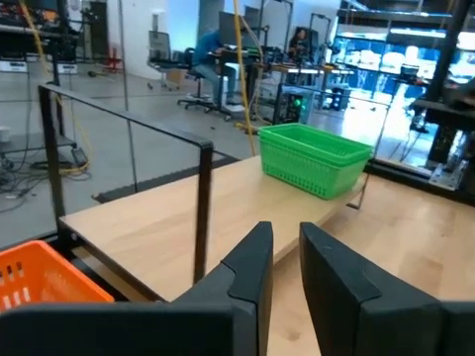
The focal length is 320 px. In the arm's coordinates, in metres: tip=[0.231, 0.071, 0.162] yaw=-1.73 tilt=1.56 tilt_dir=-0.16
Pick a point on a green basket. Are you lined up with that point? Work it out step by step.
Green basket: at (313, 159)
Where the gripper would land, going straight down: below the picture
Error right in the picture ~ 0.080 m
Error up in the picture ~ 0.350 m
Picture right, in the arm's axes = (cos(yaw), sin(yaw)) = (cos(-1.73), sin(-1.73)) = (-0.159, -0.987)
Picture up, in the arm's axes = (-sin(yaw), cos(yaw)) = (0.987, -0.159)
Move = error right * picture right + error up * picture up = 0.080 * (-0.159, -0.987) + 0.350 * (0.987, -0.159) = (0.333, -0.135) m
Goal = tip + move = (0.231, 0.071) + (0.333, -0.135) = (0.564, -0.064) m
Distance to move = sqrt(0.333**2 + (-0.135)**2) = 0.359 m
Lined up (within 0.02 m)? 0.359 >= 0.02, so no
